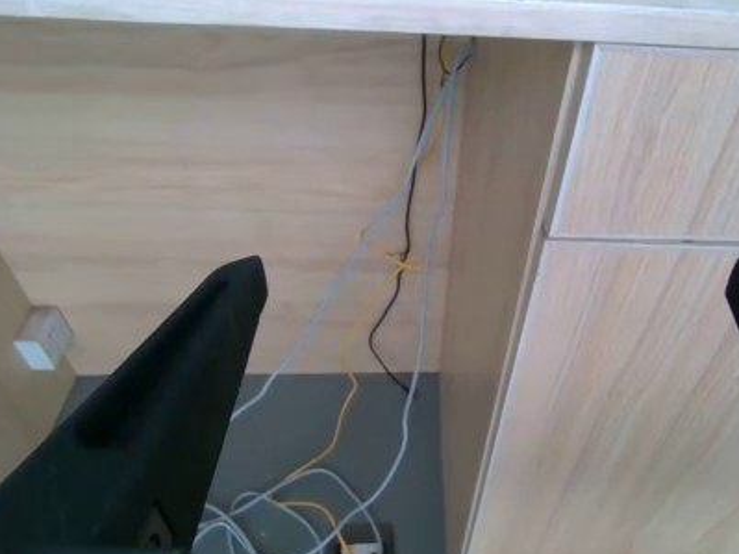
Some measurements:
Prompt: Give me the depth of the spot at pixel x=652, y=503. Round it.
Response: About 25in.

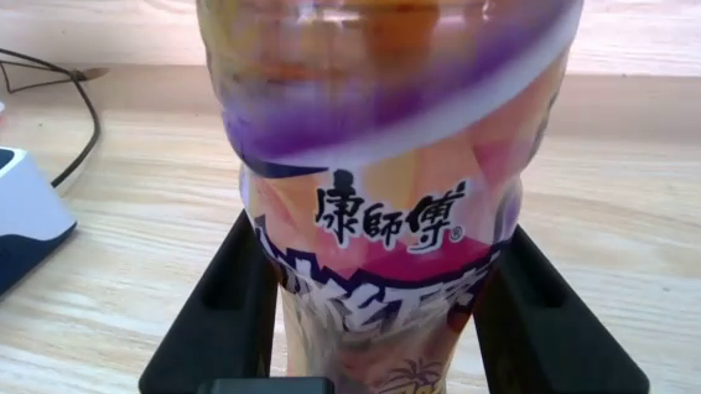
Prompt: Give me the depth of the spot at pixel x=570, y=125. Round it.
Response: About 14in.

